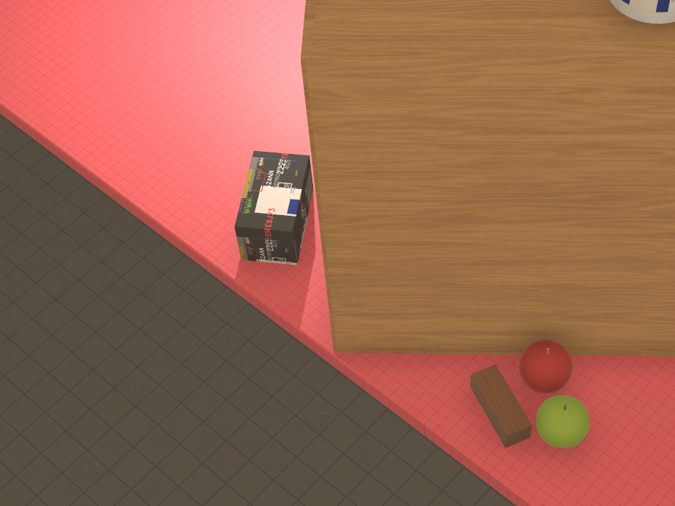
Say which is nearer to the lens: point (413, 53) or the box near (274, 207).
point (413, 53)
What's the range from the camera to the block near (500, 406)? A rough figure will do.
1.5 meters
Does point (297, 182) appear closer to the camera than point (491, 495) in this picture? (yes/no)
yes
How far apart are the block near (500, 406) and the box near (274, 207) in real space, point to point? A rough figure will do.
0.4 meters
